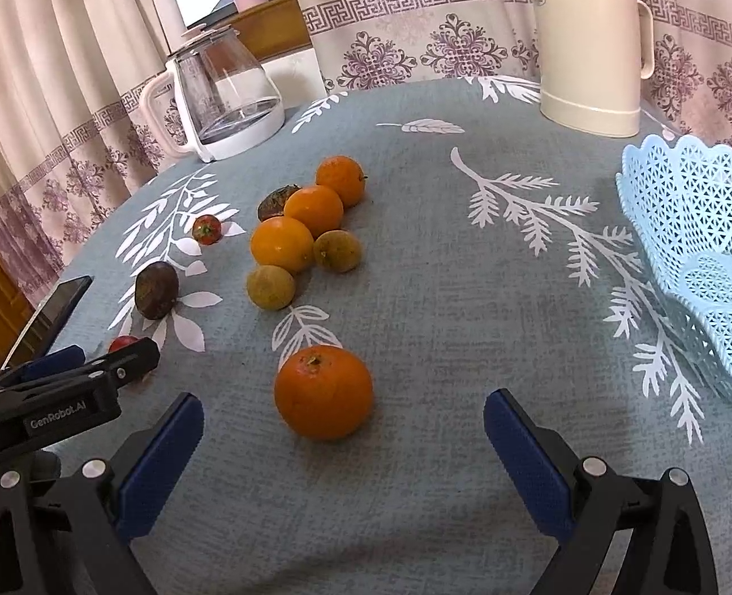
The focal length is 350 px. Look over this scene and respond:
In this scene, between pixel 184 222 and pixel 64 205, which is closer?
pixel 184 222

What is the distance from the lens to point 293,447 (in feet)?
0.452

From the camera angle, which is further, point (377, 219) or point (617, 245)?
point (377, 219)

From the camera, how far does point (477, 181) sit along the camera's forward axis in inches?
9.50

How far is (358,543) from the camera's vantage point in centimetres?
10.2

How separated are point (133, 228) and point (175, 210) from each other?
62mm

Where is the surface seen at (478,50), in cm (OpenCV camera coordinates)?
(18.8, -39.2, 43.5)

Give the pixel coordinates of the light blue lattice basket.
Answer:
(714, 238)

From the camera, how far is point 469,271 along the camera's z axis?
0.603 ft

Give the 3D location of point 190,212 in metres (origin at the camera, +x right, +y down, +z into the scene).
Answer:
(-0.187, -0.091, 0.332)

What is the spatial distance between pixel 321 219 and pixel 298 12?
20.83 inches

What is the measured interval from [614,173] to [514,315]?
7.10 inches

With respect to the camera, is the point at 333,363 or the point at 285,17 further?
the point at 285,17

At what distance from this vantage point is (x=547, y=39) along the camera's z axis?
246 mm

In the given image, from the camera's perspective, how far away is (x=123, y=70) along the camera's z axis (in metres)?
0.494

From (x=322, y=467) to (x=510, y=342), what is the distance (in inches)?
3.85

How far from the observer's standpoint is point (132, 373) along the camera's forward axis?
0.146 meters

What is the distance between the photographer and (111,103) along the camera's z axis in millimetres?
557
